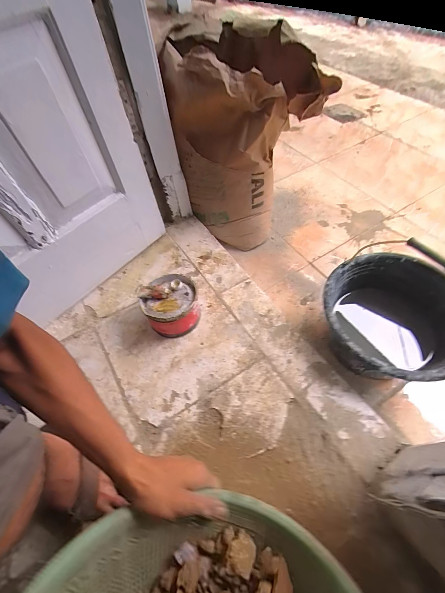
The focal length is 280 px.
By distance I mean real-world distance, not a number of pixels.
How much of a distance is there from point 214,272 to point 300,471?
19.35 inches

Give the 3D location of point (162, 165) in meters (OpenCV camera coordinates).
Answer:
(-0.155, -0.341, 0.725)

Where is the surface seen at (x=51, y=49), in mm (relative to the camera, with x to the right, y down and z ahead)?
(-273, -393, 443)

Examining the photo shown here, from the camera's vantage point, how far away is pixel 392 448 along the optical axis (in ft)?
1.67

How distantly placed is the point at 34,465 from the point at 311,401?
18.73 inches

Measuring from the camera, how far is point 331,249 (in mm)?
910

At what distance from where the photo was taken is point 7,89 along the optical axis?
0.42 metres

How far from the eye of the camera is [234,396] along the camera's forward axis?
579 mm

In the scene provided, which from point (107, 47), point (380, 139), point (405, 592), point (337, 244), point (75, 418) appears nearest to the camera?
point (75, 418)

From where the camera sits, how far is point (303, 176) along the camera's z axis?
109.8 centimetres

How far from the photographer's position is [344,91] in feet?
4.44

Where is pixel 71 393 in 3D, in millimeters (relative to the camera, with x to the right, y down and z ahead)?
(-193, 124, 356)

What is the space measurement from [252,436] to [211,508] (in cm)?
19.5

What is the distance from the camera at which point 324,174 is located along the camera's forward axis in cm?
110.8

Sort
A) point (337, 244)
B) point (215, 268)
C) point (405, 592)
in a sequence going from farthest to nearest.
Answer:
point (337, 244)
point (215, 268)
point (405, 592)

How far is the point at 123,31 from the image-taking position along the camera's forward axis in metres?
0.55

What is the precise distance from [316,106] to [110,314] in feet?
2.33

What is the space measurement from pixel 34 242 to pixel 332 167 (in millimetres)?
1082

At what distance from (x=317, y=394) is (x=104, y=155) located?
675 millimetres

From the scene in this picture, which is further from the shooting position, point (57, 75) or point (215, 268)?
point (215, 268)

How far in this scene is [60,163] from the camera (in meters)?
0.54

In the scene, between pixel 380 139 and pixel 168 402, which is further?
pixel 380 139

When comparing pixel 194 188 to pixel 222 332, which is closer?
pixel 222 332
